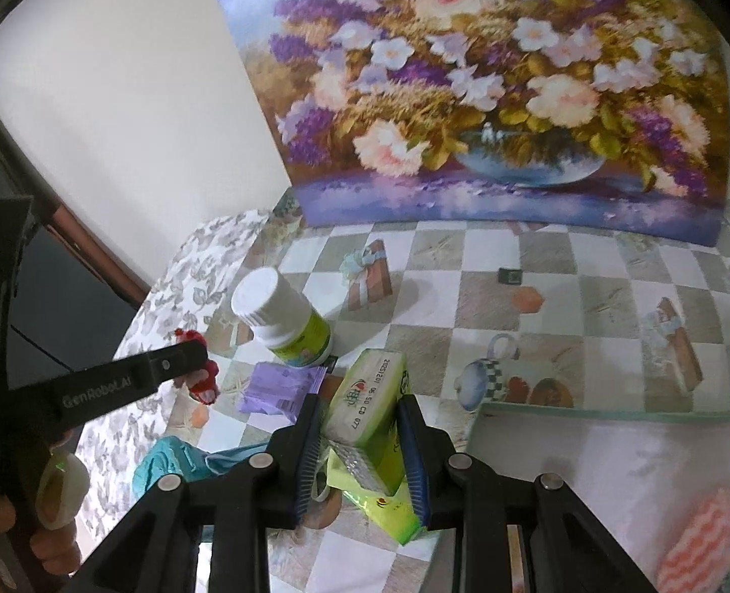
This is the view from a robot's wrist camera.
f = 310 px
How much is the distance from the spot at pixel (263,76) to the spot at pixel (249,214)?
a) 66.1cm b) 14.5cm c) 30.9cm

c

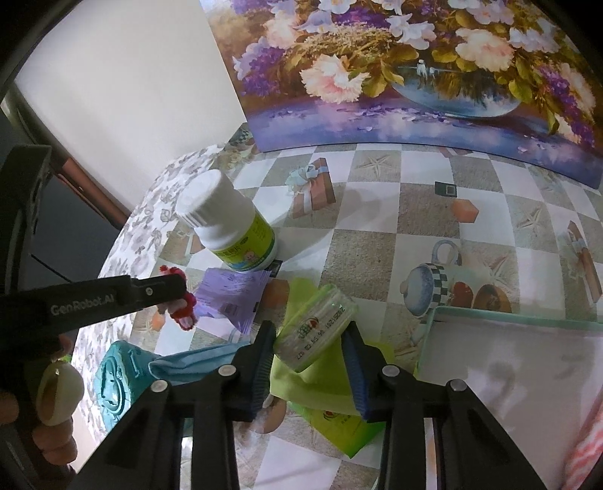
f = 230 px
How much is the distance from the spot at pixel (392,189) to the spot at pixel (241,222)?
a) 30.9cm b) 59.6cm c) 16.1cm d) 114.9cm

c

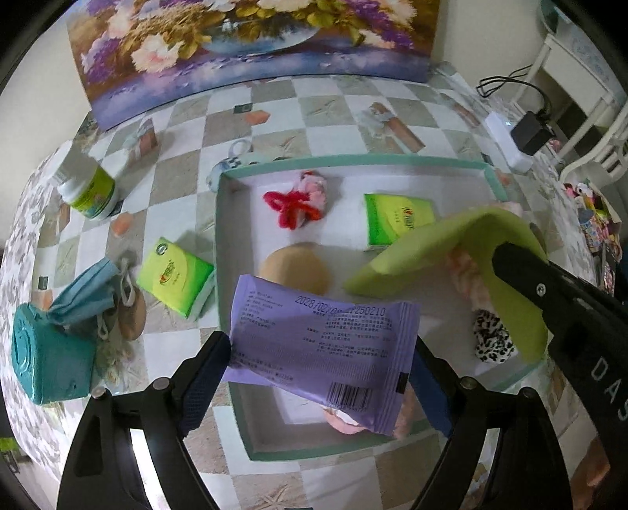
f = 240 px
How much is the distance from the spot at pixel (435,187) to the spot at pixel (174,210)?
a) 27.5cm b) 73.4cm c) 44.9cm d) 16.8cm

a

